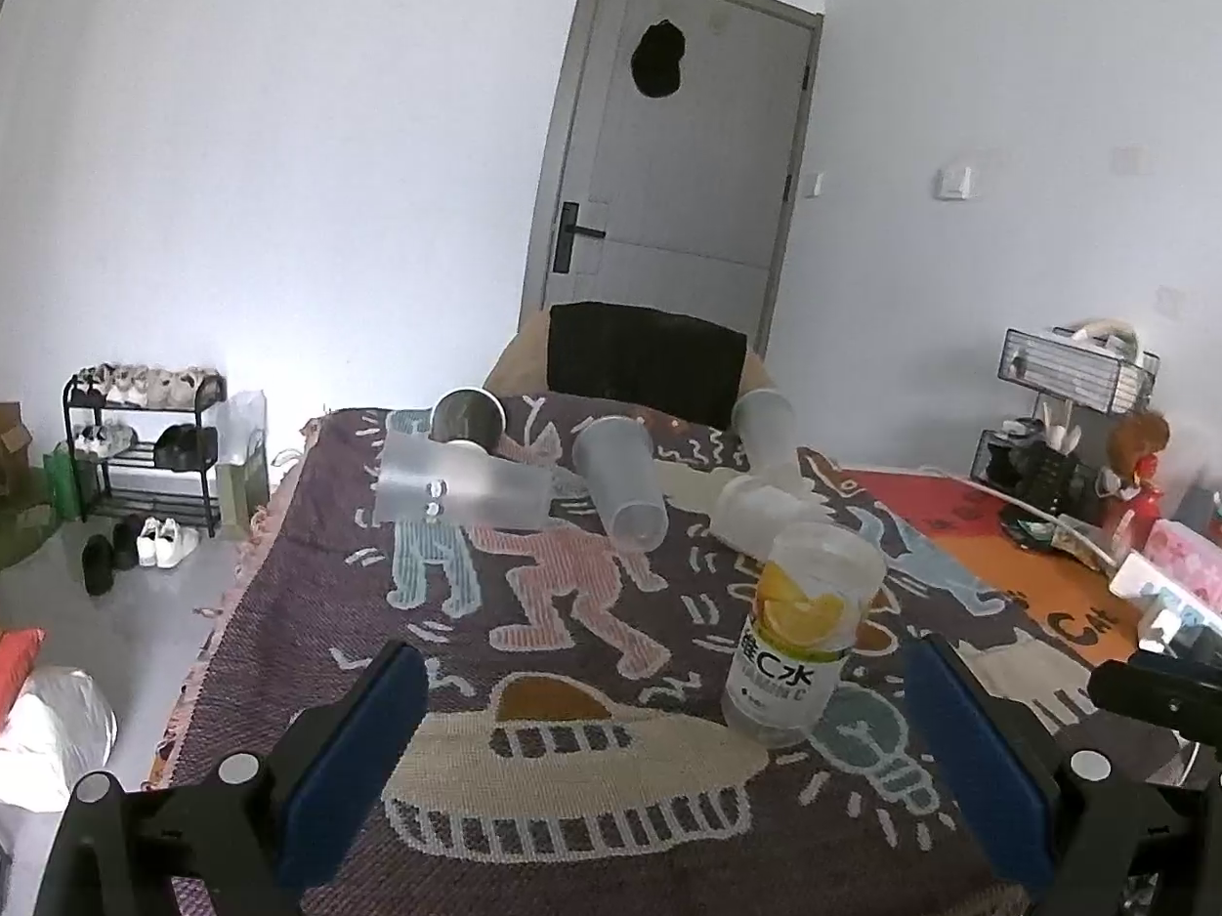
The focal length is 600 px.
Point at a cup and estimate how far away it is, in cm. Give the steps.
Pixel: (611, 454)
Opposite edges: (591, 491), (658, 477)
Size in the image = √((658 - 591)² + (491 - 477)²) = 68 px
True size ≈ 6.5 cm
Depth = focal length × true size / size in the image = 600 × 6.5 / 68 = 57.4 cm
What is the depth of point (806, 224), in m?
1.903
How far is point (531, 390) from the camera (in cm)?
86.4
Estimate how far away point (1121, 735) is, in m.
0.349
